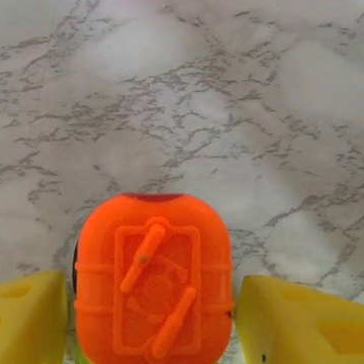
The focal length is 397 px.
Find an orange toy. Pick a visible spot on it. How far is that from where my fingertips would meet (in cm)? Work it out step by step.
Where the fingertips would meet: at (157, 294), depth: about 9.5 cm
Orange toy: at (152, 279), depth: about 6.9 cm
Ahead = object depth - fingertip depth = 6.9 - 9.5 = -2.6 cm
Right of the fingertips: about -0.1 cm
Down from the fingertips: about -1.1 cm
Distance = sqrt(ahead^2 + right^2 + down^2) = sqrt((-2.6)^2 + (-0.1)^2 + (-1.1)^2) = 2.8 cm
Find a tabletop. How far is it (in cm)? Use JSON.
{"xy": [155, 112], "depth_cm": 10.0}
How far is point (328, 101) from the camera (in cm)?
10.0
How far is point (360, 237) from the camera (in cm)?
9.4
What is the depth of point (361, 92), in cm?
10.0
